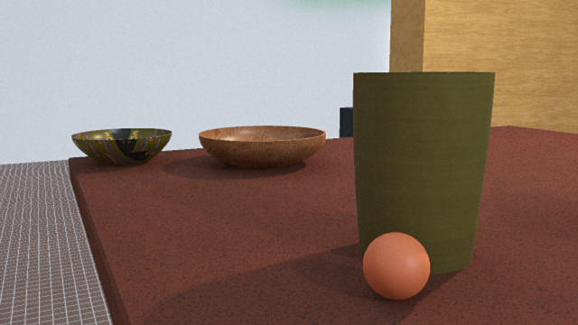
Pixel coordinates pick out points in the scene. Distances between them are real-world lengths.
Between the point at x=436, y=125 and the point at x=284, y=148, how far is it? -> 27.8 centimetres
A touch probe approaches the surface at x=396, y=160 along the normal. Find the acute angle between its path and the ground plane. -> 3 degrees
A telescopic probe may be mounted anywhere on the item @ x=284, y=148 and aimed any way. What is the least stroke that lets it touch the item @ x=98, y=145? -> 3.6 centimetres
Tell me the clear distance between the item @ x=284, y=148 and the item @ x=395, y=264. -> 27.2 centimetres
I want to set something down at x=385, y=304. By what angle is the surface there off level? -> 0 degrees
